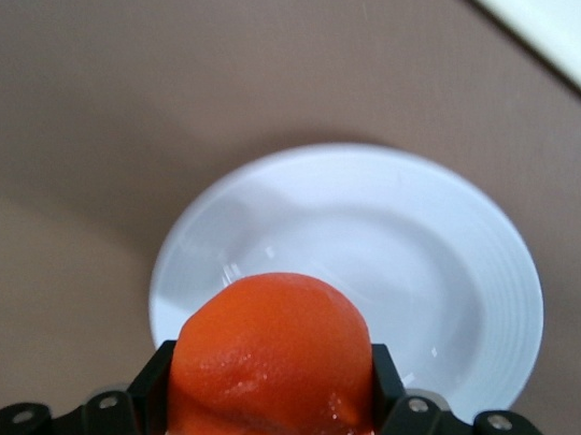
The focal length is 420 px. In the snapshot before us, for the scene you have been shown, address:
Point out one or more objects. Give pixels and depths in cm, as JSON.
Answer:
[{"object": "plate", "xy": [438, 266], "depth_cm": 22.8}]

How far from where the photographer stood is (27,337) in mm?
296

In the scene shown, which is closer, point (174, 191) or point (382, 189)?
point (382, 189)

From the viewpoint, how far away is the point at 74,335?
0.953 ft

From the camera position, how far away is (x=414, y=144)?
8.83 inches

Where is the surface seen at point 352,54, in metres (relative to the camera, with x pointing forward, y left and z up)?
(0.211, -0.032, 0.083)

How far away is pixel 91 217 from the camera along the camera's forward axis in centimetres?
25.8

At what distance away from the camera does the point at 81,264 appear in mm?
270

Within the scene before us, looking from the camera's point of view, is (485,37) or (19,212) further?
(19,212)

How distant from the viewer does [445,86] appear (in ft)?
0.69

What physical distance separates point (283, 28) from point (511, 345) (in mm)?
211

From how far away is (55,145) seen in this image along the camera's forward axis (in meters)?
0.24

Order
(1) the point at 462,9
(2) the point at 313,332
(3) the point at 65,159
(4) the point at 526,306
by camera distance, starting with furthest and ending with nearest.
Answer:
(3) the point at 65,159 → (4) the point at 526,306 → (1) the point at 462,9 → (2) the point at 313,332

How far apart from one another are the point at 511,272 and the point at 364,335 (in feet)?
0.39

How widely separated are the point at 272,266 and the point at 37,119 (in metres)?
0.16

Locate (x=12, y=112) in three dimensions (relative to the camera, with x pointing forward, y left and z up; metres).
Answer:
(0.240, 0.158, 0.060)

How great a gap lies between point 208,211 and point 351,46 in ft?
0.37

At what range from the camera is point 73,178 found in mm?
250
